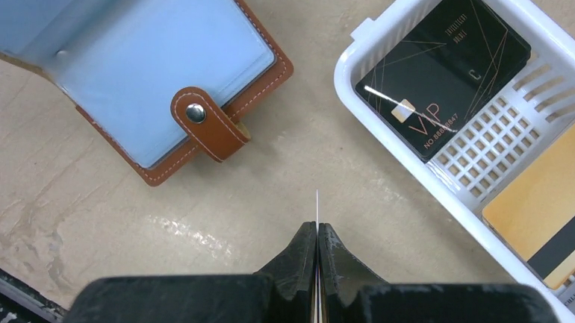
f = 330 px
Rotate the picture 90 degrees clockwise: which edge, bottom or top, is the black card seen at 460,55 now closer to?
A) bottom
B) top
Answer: A
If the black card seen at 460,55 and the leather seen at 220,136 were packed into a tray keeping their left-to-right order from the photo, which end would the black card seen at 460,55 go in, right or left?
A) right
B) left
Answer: A
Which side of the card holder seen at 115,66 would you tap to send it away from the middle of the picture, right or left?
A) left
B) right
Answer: B
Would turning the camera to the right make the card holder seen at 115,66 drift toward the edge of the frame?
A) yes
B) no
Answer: A
